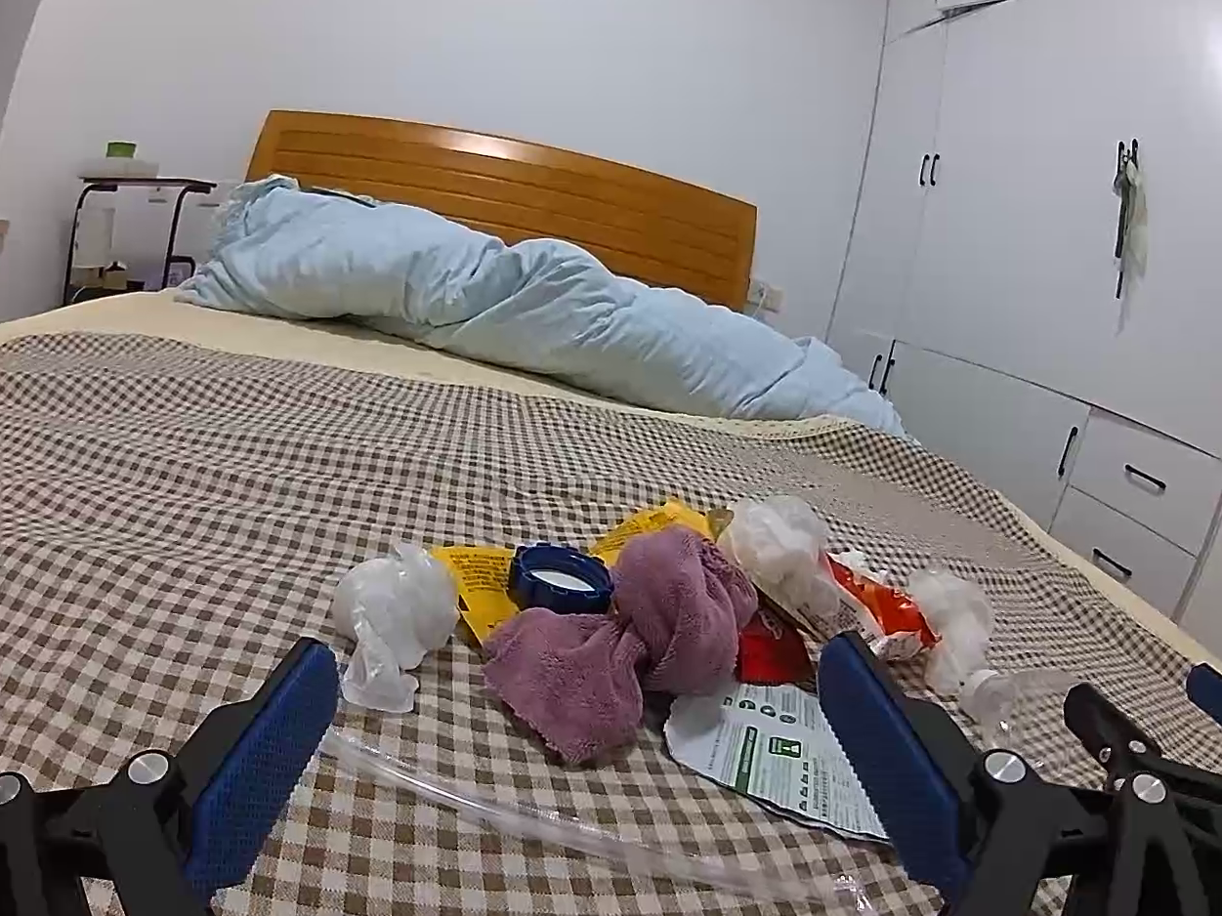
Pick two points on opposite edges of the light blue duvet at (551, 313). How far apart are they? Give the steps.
Physical span ≈ 22.4 cm
Endpoints: (538, 372), (568, 242)
Span in the image = √((568 - 538)² + (372 - 242)²) = 133 px
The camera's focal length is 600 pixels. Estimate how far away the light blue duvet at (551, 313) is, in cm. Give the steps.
Distance = focal length · physical span / span in the image = 600 · 22.4 / 133 = 101.1 cm
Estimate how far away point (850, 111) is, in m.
1.946
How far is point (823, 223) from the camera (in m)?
2.090
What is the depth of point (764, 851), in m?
0.170
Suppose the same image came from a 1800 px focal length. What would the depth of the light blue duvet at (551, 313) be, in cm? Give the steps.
Distance = focal length · physical span / span in the image = 1800 · 22.4 / 133 = 303.2 cm
